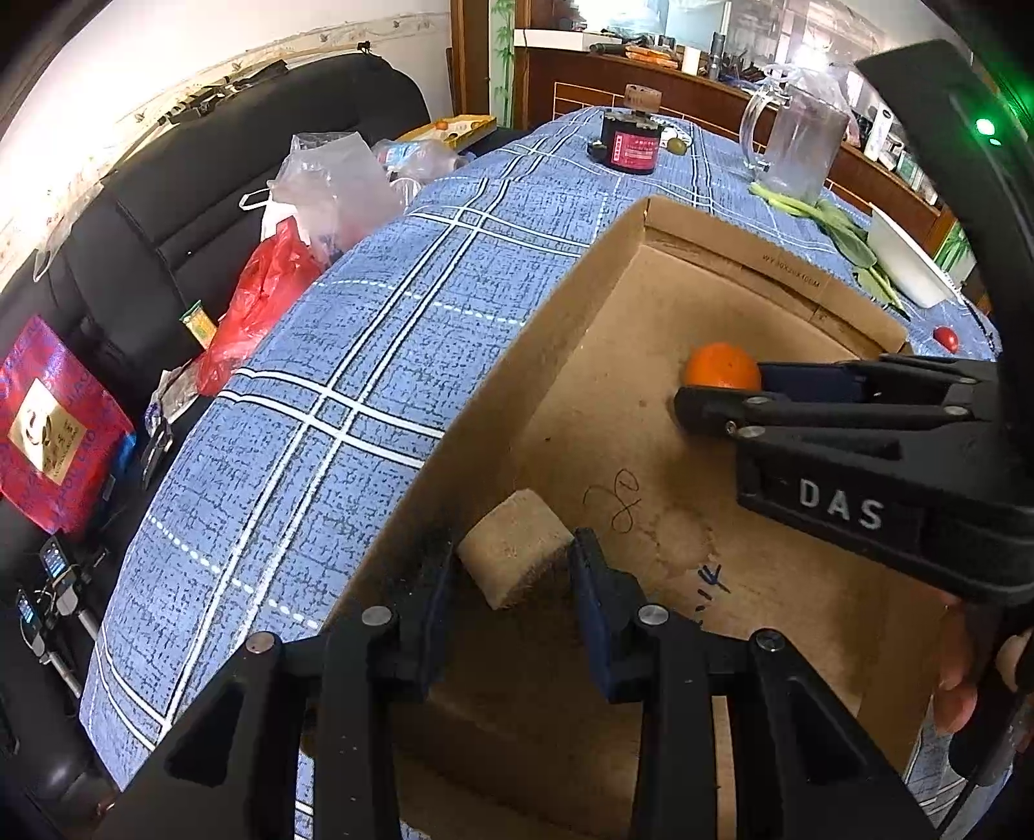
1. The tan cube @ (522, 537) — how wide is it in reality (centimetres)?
Approx. 3.0 cm.
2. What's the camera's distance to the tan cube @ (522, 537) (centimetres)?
Approx. 10.5 cm.
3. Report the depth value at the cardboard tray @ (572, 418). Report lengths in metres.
Approx. 0.158 m.
